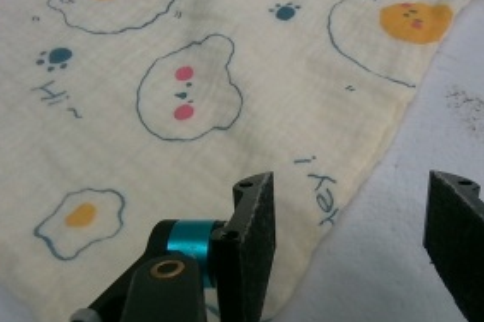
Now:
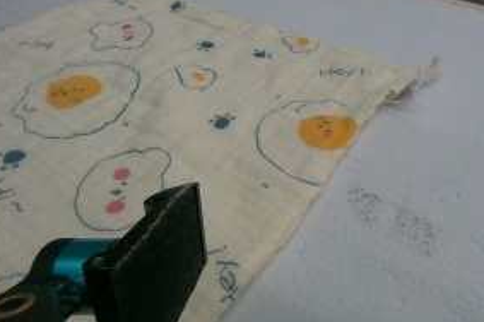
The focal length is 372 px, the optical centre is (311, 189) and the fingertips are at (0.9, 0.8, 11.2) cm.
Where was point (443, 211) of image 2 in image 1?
out of view
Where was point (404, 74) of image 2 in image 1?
out of view
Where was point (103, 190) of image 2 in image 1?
[167, 94]
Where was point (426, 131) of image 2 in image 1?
out of view
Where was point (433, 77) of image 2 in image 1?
out of view
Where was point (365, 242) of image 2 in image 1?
[473, 155]
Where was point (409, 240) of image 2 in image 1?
out of view
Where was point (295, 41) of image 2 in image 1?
out of view
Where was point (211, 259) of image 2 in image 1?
[302, 172]
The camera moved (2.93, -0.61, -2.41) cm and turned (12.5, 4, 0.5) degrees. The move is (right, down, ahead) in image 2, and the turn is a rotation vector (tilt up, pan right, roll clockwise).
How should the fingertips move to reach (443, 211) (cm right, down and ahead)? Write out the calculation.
Match in image 1: out of view, so can't triangulate
Depth ~ 18.9 cm
Right of the camera = (x - centre x) * depth / focal length = (443 - 311) * 18.9 / 372 = 6.7 cm
Down from the camera = (y - centre y) * depth / focal length = (211 - 189) * 18.9 / 372 = 1.1 cm
From the fingertips = (right, down, depth) - fingertips = (6.7, 1.1, 18.9) - (0.9, 0.8, 11.2) = (5.8, 0.3, 7.7) cm
Between the fingers? no
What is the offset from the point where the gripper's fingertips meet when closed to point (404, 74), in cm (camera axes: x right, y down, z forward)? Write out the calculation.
Match in image 1: out of view, so can't triangulate
Depth ~ 27.7 cm
Right of the camera = (x - centre x) * depth / focal length = (404 - 311) * 27.7 / 372 = 6.9 cm
Down from the camera = (y - centre y) * depth / focal length = (74 - 189) * 27.7 / 372 = -8.6 cm
From the fingertips = (right, down, depth) - fingertips = (6.9, -8.6, 27.7) - (0.9, 0.8, 11.2) = (6.0, -9.4, 16.5) cm
Between the fingers? no
